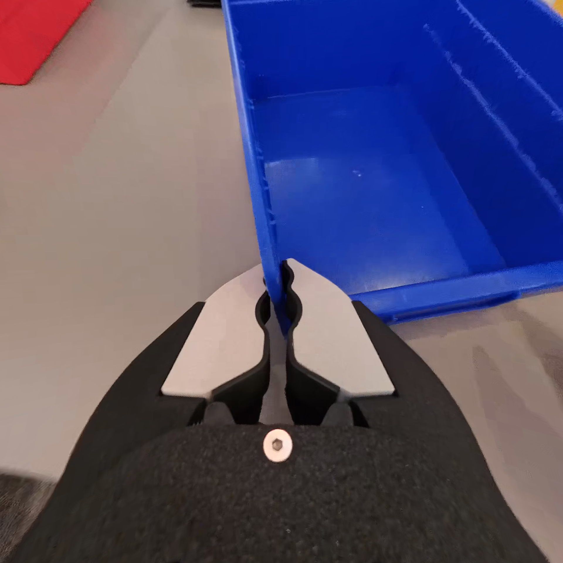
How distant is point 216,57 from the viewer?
31.1 centimetres

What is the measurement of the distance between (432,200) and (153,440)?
0.263 metres

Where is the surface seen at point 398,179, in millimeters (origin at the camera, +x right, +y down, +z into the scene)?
(113, -99, 229)

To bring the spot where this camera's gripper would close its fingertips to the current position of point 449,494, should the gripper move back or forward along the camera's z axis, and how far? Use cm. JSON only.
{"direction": "back", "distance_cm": 10.1}

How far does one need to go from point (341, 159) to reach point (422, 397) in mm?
236

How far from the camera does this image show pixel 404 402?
61mm

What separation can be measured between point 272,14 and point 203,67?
0.433 feet

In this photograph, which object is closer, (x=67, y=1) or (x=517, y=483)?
(x=517, y=483)

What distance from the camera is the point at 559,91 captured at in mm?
150

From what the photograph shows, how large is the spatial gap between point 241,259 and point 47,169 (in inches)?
10.38

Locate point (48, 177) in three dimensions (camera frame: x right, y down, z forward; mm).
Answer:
(-260, -116, 264)

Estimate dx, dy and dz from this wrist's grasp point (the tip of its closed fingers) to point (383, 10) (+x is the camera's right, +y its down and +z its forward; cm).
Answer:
(9.7, -24.7, 8.0)

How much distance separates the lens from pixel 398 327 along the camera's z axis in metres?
0.179

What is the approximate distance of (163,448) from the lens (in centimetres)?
4.8

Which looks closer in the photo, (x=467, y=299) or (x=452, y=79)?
(x=467, y=299)

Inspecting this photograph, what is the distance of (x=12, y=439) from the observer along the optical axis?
0.502 feet

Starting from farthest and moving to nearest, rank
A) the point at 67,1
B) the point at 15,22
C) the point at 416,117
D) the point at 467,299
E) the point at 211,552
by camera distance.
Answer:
the point at 67,1
the point at 15,22
the point at 416,117
the point at 467,299
the point at 211,552

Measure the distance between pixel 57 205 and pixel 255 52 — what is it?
0.805 ft

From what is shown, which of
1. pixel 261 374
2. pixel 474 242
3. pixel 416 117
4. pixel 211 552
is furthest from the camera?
pixel 416 117

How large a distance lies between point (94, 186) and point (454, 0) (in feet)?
1.192

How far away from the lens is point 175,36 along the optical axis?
330 mm

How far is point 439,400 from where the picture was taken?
61 mm

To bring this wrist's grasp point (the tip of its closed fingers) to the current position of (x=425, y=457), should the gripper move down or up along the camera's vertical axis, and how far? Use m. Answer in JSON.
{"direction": "down", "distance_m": 0.047}

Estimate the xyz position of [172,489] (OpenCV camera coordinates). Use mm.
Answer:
(-20, 38, 43)

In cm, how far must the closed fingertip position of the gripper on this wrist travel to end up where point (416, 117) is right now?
25.3

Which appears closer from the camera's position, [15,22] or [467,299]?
[467,299]

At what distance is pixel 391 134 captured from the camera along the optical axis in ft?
0.823
